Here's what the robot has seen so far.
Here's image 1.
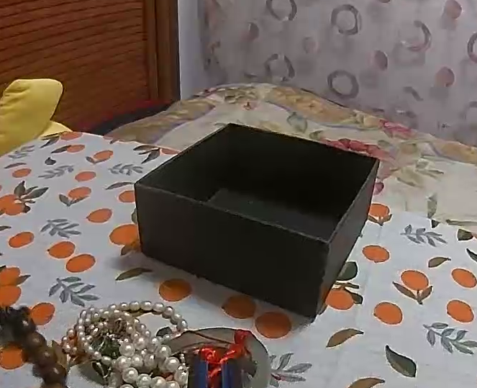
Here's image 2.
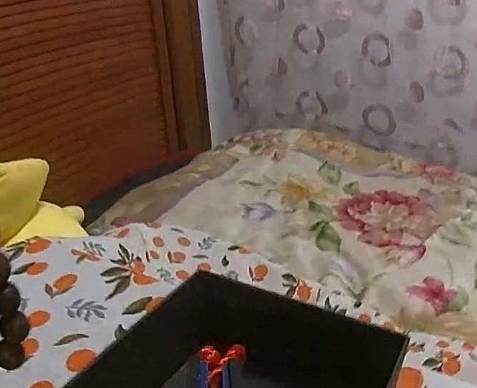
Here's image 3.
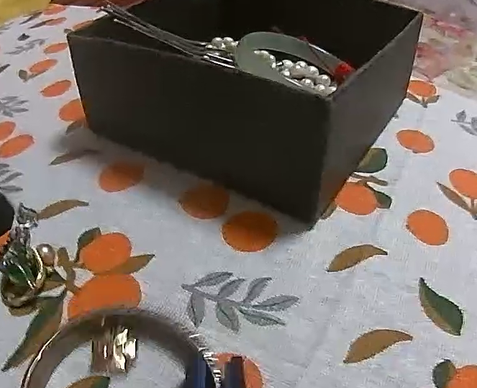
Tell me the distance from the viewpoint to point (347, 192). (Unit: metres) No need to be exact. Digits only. 0.19
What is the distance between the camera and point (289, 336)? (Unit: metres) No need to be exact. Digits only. 0.14
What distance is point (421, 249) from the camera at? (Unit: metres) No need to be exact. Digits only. 0.16
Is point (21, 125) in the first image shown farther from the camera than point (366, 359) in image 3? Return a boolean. True
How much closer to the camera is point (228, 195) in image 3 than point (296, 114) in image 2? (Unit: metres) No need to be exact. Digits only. 1.98
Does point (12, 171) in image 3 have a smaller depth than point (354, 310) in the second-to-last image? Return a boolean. True
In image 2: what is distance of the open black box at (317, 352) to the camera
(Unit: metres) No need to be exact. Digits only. 0.22
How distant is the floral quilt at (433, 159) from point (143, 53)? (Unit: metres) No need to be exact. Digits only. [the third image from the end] 0.92
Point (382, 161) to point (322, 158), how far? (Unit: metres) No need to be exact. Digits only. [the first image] 0.87
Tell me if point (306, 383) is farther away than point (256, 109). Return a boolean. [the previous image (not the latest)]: False
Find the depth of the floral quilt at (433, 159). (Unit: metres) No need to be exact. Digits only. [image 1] 1.18
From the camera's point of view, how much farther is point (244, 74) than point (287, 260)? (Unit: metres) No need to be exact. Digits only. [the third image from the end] 2.08
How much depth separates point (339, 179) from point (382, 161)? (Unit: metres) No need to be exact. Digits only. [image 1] 0.81
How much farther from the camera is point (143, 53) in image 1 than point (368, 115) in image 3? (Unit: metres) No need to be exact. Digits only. 1.15
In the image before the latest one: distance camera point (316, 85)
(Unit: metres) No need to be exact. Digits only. 2.05
